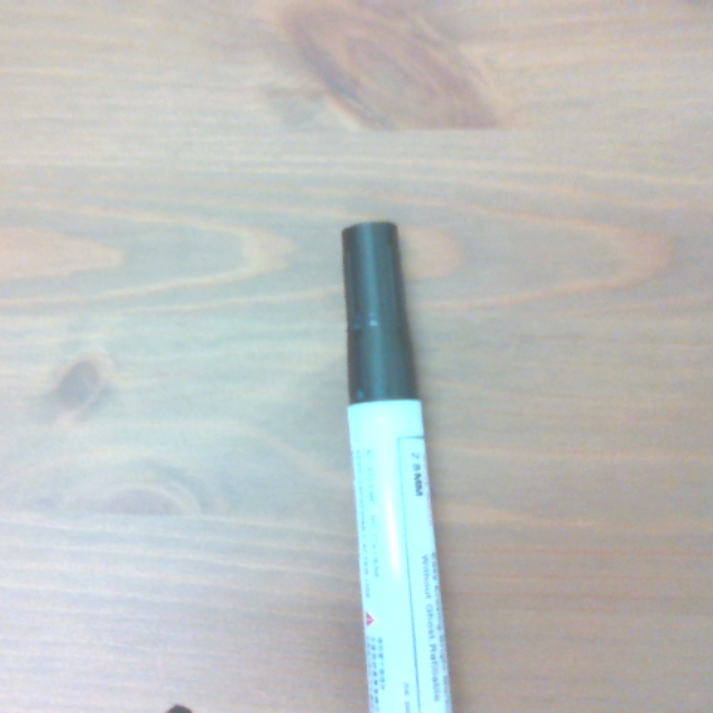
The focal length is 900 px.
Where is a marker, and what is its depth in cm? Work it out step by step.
Position in the image: (404, 637)
Endpoints: (353, 471), (424, 466)
Apparent size = √((424 - 353)² + (471 - 466)²) = 71 px
Real size ≈ 1.5 cm
Distance from the camera = focal length × real size / apparent size = 900 × 1.5 / 71 = 19.0 cm
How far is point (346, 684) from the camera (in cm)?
19.5
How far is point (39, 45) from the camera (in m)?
0.223
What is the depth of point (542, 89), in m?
0.212
